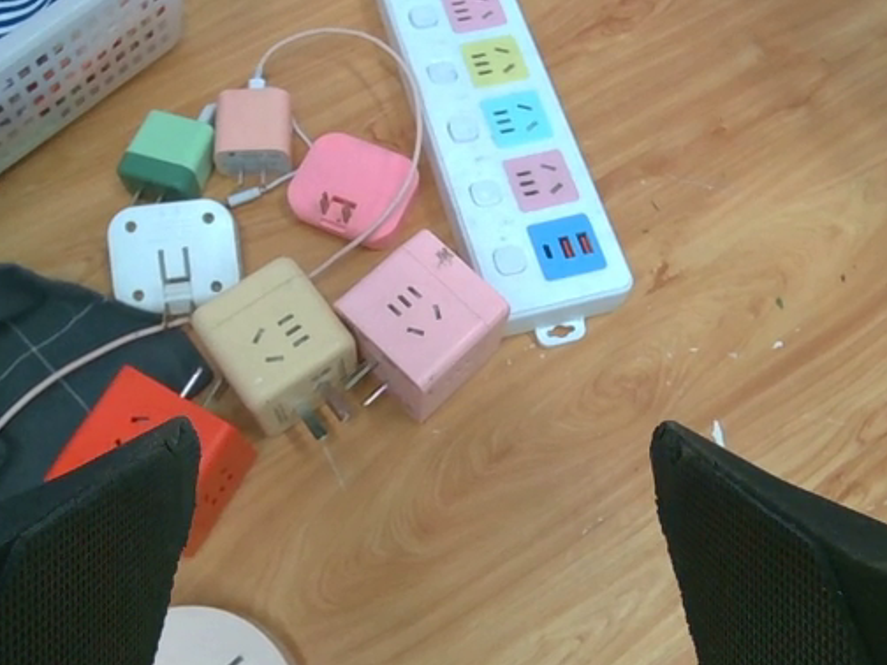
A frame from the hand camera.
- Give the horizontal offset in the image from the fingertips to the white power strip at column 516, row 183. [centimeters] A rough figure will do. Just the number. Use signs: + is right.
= 5
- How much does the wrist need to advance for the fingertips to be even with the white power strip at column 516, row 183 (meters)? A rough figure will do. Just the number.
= 0.24
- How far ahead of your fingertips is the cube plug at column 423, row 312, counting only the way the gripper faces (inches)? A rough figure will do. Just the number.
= 6
